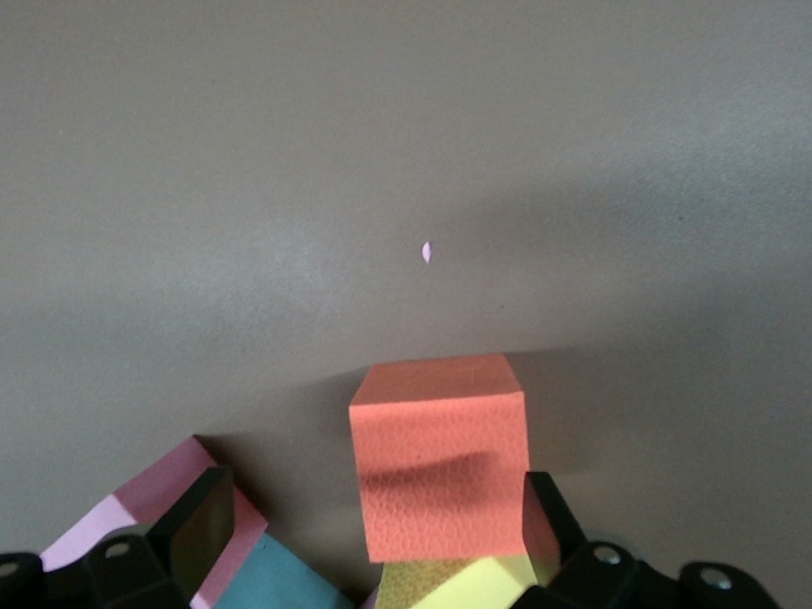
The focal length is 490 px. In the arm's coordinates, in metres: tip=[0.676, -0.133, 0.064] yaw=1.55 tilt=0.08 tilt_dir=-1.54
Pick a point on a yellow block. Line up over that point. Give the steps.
Yellow block: pixel (484, 582)
Spot straight below the gripper: (382, 486)
Error right in the picture ≈ 0.035 m
Error up in the picture ≈ -0.038 m
Picture right, in the arm's axes = (cos(yaw), sin(yaw)) = (cos(1.55), sin(1.55)) = (0.021, 1.000)
Picture up, in the arm's axes = (-sin(yaw), cos(yaw)) = (-1.000, 0.021)
Move = error right × picture right + error up × picture up = 0.035 × (0.021, 1.000) + (-0.038) × (-1.000, 0.021) = (0.039, 0.034) m
Goal = tip + move = (0.676, -0.133) + (0.039, 0.034) = (0.715, -0.099) m
Length of the move = √(0.039² + 0.034²) = 0.052 m
Already lined up (within 0.02 m)? 0.052 ≥ 0.02, so no
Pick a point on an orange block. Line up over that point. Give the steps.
Orange block: pixel (438, 425)
Spot straight below the gripper: (382, 486)
Error right in the picture ≈ 0.020 m
Error up in the picture ≈ 0.022 m
Picture right, in the arm's axes = (cos(yaw), sin(yaw)) = (cos(1.55), sin(1.55)) = (0.021, 1.000)
Picture up, in the arm's axes = (-sin(yaw), cos(yaw)) = (-1.000, 0.021)
Move = error right × picture right + error up × picture up = 0.020 × (0.021, 1.000) + 0.022 × (-1.000, 0.021) = (-0.022, 0.020) m
Goal = tip + move = (0.676, -0.133) + (-0.022, 0.020) = (0.654, -0.113) m
Length of the move = √((-0.022)² + 0.020²) = 0.030 m
Already lined up (within 0.02 m)? 0.030 ≥ 0.02, so no
